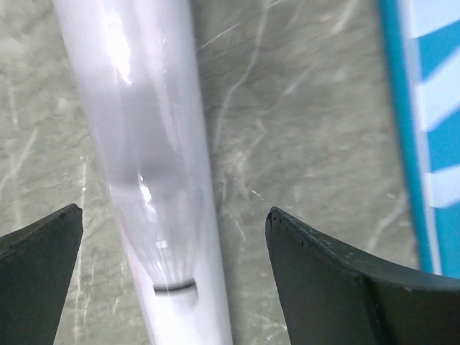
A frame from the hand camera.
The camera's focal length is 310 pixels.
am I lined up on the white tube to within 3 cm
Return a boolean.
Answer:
False
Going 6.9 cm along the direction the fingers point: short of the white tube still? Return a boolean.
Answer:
False
